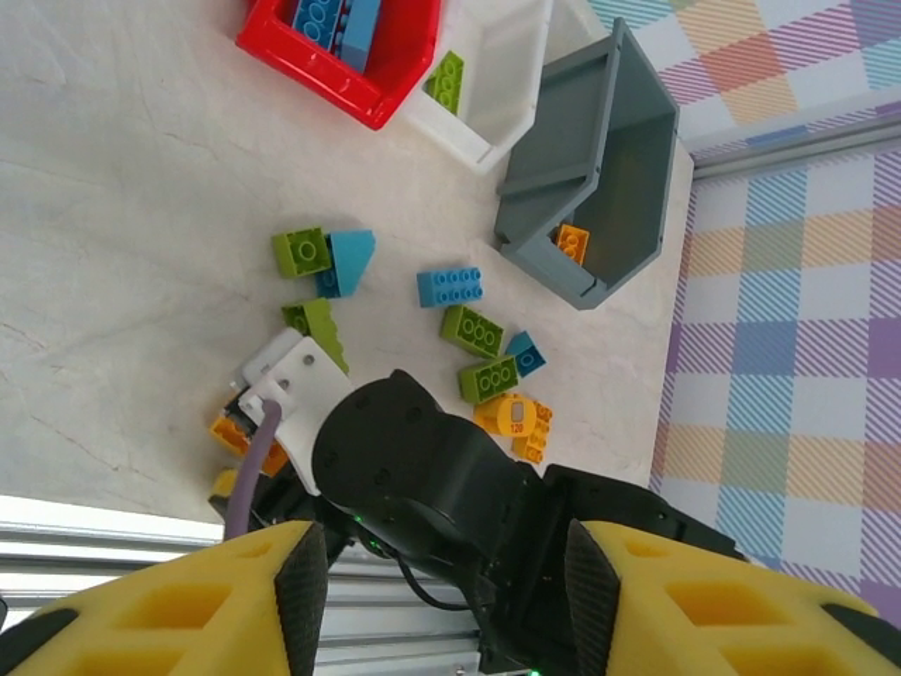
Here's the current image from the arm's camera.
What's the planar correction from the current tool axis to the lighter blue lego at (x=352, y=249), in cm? left: 6.6 and down: 4.7
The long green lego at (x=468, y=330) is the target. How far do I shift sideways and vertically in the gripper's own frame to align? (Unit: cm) right: 2.4 and down: 14.7
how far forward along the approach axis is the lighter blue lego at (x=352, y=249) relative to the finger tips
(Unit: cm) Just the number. 32.9
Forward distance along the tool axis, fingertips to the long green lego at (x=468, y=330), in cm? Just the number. 40.2
